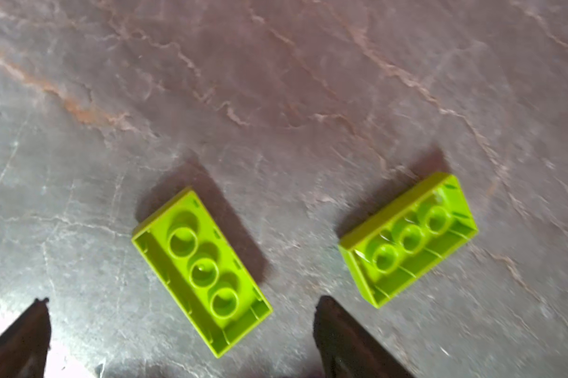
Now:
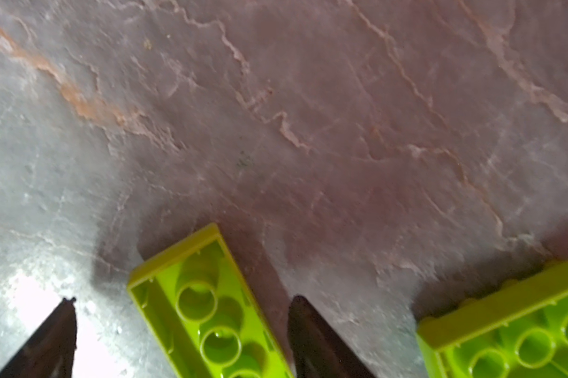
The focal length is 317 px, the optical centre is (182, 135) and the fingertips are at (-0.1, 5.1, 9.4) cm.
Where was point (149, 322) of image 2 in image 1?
[149, 262]
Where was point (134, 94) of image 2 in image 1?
[119, 101]
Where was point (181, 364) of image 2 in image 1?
[176, 292]
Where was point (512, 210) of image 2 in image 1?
[389, 150]
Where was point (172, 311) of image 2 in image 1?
[165, 253]
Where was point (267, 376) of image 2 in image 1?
[240, 293]
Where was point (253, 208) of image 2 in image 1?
[215, 173]
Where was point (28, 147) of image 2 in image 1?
[43, 150]
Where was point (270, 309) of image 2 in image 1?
[237, 246]
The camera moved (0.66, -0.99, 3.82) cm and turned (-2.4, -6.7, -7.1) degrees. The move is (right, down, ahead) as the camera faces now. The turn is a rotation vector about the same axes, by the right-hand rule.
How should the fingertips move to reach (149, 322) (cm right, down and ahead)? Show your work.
In image 1: (149, 262)
Lens distortion: small
With the camera's turn undone = (149, 262) rotated by (2.4, 6.7, 7.1) degrees = (172, 243)
Shift in y = 243 - 322 = -79 px
Pixels from centre = 243 - 135 = 108 px
Depth = (focal length * move down - pixels from centre * move ahead) / shift = (317 * (-0.99) - 108 * 3.82) / (-79) = (-313.83 - 412.56) / (-79) = -726.39 / (-79) = 9.2 cm
Right of the camera: about -1.0 cm
Down from the camera: about 5.1 cm
From the fingertips = (right, down, depth) - fingertips = (-1.0, 5.1, 9.2) - (-0.1, 5.1, 9.4) = (-0.9, 0.0, -0.2) cm
Between the fingers? yes
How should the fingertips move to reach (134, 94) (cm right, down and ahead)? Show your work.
In image 1: (119, 101)
Lens distortion: small
With the camera's turn undone = (119, 101) rotated by (2.4, 6.7, 7.1) degrees = (162, 83)
Shift in x = 162 - 134 = 28 px
Pixels from centre = 162 - 182 = -20 px
Depth = (focal length * move right - pixels from centre * move ahead) / shift = (317 * 0.66 - (-20) * 3.82) / 28 = (209.22 - (-76.4)) / 28 = 285.62 / 28 = 10.2 cm
Right of the camera = (x - centre x) * depth / focal length = (134 - 182) * 10.2 / 317 = -1.5 cm
Down from the camera = (y - centre y) * depth / focal length = (94 - 135) * 10.2 / 317 = -1.3 cm
From the fingertips = (right, down, depth) - fingertips = (-1.5, -1.3, 10.2) - (-0.1, 5.1, 9.4) = (-1.4, -6.4, 0.8) cm
Between the fingers? no
